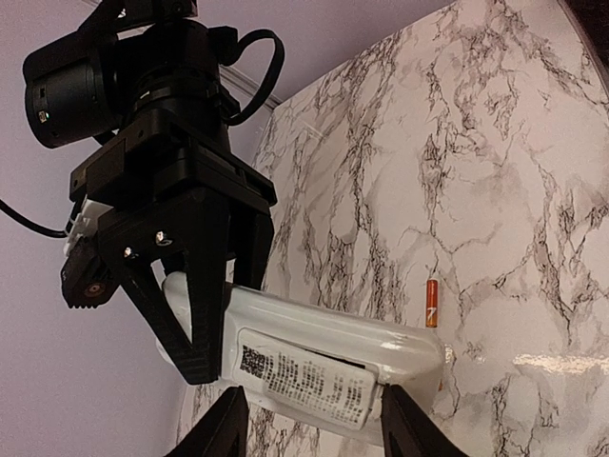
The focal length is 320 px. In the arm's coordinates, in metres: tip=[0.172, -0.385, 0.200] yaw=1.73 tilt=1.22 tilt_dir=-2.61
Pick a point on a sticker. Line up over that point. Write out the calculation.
Sticker: pixel (320, 386)
Spot straight below the gripper: (339, 404)
Offset right in the picture ≈ -0.005 m
Offset up in the picture ≈ 0.008 m
Picture right, in the arm's axes = (cos(yaw), sin(yaw)) = (cos(1.73), sin(1.73)) = (-0.159, 0.987)
Picture up, in the arm's axes = (-sin(yaw), cos(yaw)) = (-0.987, -0.159)
Move = offset right * picture right + offset up * picture up = -0.005 * (-0.159, 0.987) + 0.008 * (-0.987, -0.159) = (-0.007, -0.006) m
Goal = tip + move = (0.172, -0.385) + (-0.007, -0.006) = (0.165, -0.391) m
Distance to move = sqrt((-0.007)^2 + (-0.006)^2) = 0.009 m
Lined up before moving (within 0.02 m)? 0.009 < 0.02, so yes
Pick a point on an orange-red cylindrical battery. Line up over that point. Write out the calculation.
Orange-red cylindrical battery: pixel (432, 285)
Spot straight below the gripper: (339, 404)
Offset right in the picture ≈ -0.028 m, after correcting for the viewing angle (in raw pixels, the point is right of the landing spot)
Offset up in the picture ≈ 0.116 m
Picture right, in the arm's axes = (cos(yaw), sin(yaw)) = (cos(1.73), sin(1.73)) = (-0.159, 0.987)
Picture up, in the arm's axes = (-sin(yaw), cos(yaw)) = (-0.987, -0.159)
Move = offset right * picture right + offset up * picture up = -0.028 * (-0.159, 0.987) + 0.116 * (-0.987, -0.159) = (-0.110, -0.046) m
Goal = tip + move = (0.172, -0.385) + (-0.110, -0.046) = (0.062, -0.431) m
Distance to move = sqrt((-0.110)^2 + (-0.046)^2) = 0.119 m
Lined up before moving (within 0.02 m)? 0.119 >= 0.02, so no
